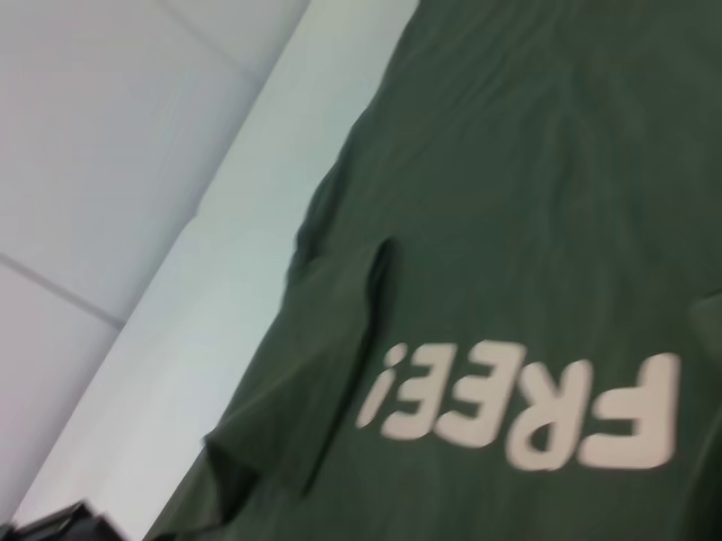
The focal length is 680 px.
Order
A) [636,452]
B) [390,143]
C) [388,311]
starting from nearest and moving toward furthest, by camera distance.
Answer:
1. [636,452]
2. [388,311]
3. [390,143]

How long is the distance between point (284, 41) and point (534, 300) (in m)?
0.76

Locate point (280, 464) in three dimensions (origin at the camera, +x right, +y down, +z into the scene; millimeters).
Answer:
(-50, 110, 393)

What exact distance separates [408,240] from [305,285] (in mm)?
95

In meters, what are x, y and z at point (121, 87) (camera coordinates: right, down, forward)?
(-0.298, -0.225, 0.835)

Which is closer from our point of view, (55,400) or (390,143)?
(390,143)

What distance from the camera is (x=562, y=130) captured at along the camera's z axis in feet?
1.28

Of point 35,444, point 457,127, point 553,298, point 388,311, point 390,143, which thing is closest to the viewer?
point 553,298

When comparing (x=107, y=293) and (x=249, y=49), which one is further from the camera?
(x=249, y=49)

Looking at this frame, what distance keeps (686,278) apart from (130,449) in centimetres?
48.9

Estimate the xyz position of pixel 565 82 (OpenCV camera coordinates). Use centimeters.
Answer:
(11.9, -11.4, 41.2)

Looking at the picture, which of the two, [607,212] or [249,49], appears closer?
[607,212]

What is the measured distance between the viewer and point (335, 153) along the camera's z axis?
62.7 cm

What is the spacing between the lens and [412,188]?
476mm

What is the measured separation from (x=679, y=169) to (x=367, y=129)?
12.64 inches

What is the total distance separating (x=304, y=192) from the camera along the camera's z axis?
63.2 centimetres

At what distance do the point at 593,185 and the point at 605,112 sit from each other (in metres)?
0.05

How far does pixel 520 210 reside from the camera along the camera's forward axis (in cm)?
37.6

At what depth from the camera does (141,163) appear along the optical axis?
84.8 centimetres

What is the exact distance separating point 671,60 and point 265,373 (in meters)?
0.31

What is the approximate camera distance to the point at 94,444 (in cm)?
66.9

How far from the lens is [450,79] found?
1.726ft

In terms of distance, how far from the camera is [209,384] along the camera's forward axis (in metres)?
0.56
